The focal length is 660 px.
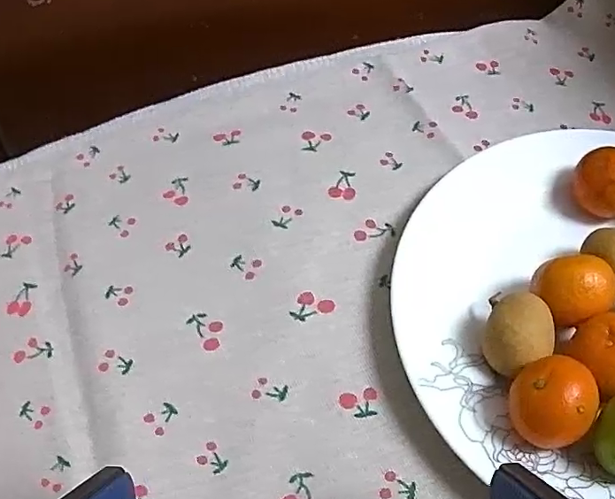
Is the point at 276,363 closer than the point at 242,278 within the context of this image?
Yes

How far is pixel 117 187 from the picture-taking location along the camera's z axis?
1.024ft

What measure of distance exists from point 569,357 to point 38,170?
0.885 ft

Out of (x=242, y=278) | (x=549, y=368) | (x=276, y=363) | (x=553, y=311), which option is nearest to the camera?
(x=549, y=368)

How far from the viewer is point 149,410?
0.766ft

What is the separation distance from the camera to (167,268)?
27.7 cm

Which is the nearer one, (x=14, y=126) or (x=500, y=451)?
(x=500, y=451)

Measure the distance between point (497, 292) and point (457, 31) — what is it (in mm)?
220

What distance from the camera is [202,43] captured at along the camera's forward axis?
0.380m

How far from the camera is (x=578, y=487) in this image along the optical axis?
19.0 cm

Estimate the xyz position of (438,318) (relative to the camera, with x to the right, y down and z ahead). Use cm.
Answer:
(4.8, 2.5, 23.9)

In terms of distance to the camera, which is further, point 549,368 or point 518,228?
point 518,228

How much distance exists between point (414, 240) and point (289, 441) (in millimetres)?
94

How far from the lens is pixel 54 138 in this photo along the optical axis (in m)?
0.407

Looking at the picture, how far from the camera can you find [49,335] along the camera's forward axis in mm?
259

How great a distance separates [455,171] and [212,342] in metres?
0.128

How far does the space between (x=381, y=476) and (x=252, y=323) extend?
80 millimetres

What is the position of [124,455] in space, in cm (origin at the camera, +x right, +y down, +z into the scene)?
(-6.6, 7.3, 22.2)

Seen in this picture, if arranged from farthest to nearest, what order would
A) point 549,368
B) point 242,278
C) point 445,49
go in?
point 445,49 > point 242,278 > point 549,368

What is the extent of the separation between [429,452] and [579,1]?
0.298 metres

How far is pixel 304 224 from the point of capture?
287mm

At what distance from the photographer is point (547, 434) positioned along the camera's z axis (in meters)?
0.192

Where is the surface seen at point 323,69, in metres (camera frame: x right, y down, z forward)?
(0.009, -0.101, 0.360)
